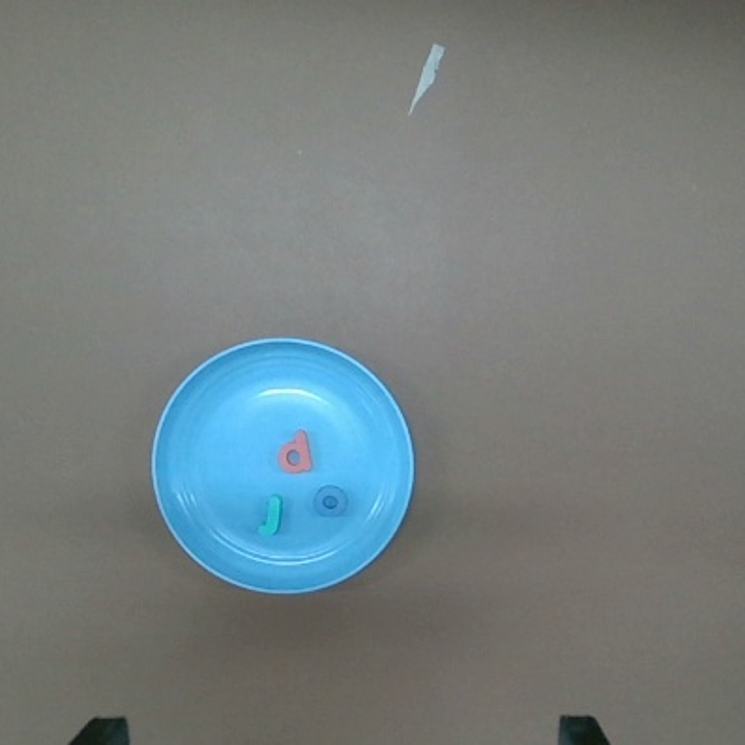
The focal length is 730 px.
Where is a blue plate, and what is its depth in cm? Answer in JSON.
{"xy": [283, 457], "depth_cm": 57.1}
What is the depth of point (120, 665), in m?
0.593
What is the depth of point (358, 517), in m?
0.581
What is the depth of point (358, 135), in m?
0.549
